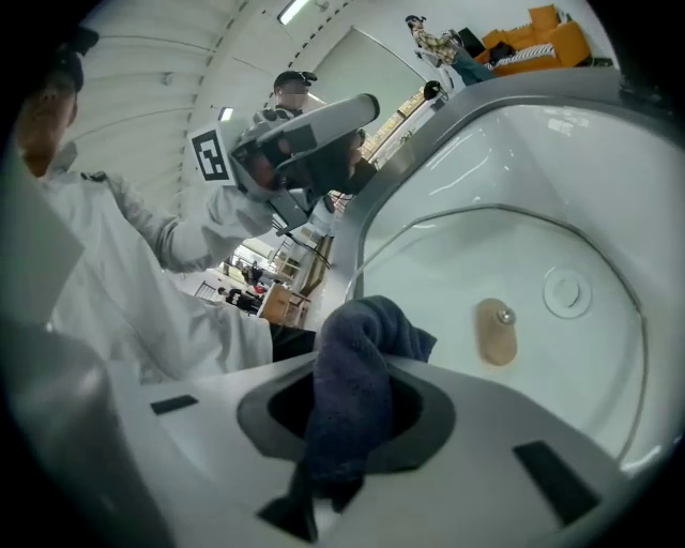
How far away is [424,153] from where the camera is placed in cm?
21.6

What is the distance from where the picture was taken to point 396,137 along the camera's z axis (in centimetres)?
264.2
